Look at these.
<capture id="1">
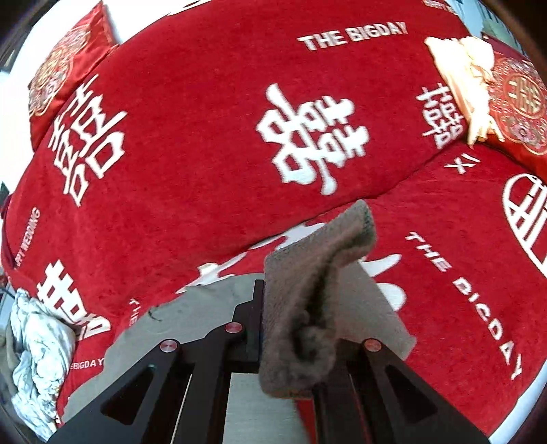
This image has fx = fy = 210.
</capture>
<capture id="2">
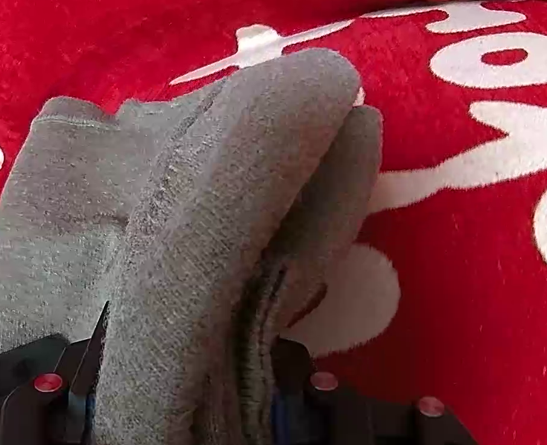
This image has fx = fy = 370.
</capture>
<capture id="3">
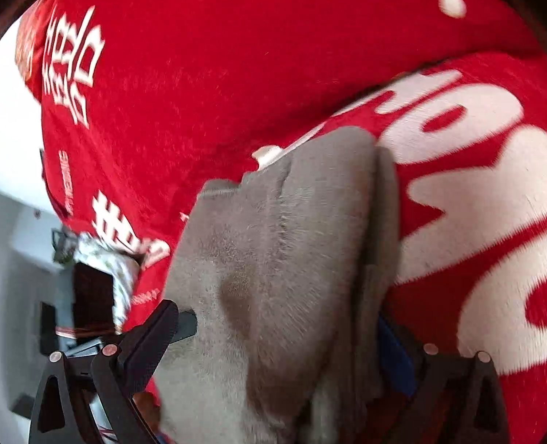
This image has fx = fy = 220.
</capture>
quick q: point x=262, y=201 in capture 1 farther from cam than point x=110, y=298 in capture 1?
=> No.
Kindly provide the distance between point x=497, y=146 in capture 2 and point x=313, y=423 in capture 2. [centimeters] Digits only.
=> 18.4
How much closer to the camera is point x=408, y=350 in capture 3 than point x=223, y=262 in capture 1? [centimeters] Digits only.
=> 36.5
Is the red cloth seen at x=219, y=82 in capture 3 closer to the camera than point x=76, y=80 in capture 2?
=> Yes.
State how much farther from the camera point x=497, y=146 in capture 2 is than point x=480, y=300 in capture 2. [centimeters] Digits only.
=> 3.3
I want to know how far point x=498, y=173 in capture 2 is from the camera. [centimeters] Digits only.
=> 17.7
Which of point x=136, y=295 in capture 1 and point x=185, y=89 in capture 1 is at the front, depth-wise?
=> point x=185, y=89 in capture 1
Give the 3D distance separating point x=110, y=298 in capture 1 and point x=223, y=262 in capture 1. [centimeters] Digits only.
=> 31.9
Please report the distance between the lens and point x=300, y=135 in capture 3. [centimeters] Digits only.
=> 25.7
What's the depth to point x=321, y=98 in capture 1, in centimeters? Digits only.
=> 30.6
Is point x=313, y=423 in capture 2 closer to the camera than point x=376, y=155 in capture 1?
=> Yes.
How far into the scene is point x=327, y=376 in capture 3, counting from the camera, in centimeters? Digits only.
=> 7.8
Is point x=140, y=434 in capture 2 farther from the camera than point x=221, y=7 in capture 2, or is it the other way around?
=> point x=221, y=7 in capture 2
